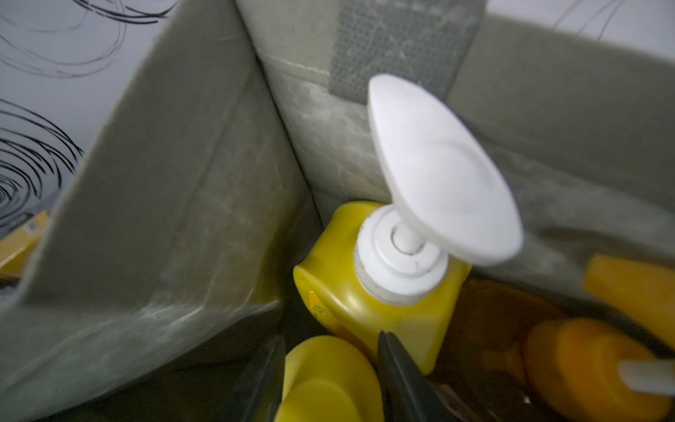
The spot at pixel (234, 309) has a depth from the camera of 13cm.
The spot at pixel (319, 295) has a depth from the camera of 12cm.
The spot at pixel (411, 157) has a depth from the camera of 5cm.
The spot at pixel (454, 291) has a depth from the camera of 11cm.
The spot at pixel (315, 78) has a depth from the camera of 9cm.
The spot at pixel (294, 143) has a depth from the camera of 13cm.
